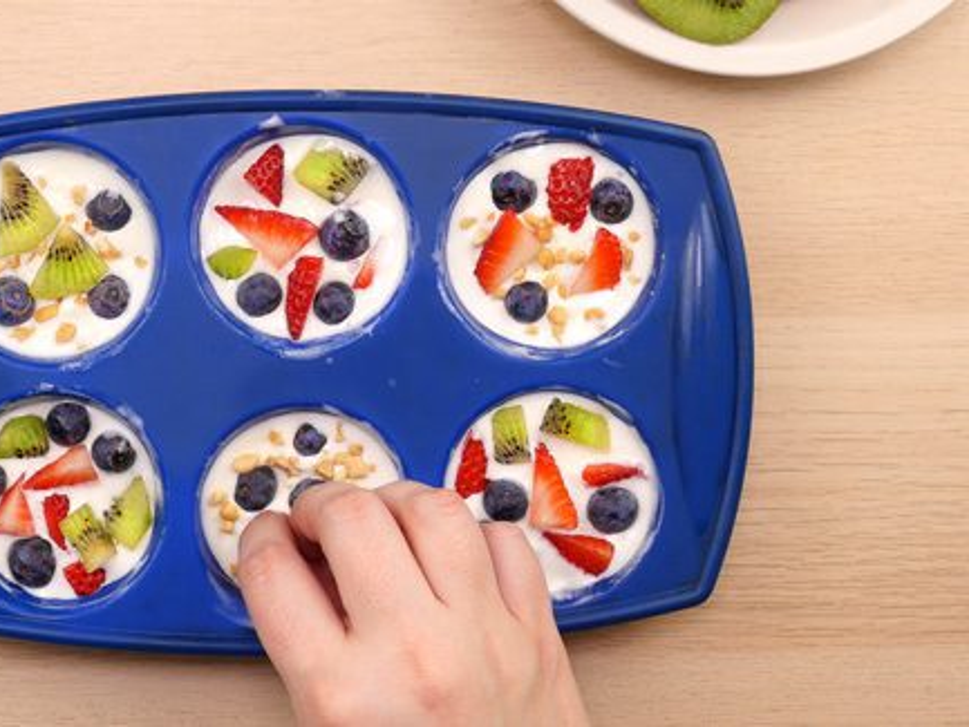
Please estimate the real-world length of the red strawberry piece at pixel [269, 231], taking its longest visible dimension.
3.1 centimeters
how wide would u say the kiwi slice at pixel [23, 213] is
1.7 centimeters
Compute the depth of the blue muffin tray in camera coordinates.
68.1 centimeters
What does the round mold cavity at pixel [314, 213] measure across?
7.3 centimeters
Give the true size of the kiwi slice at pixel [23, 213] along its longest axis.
3.0 centimeters
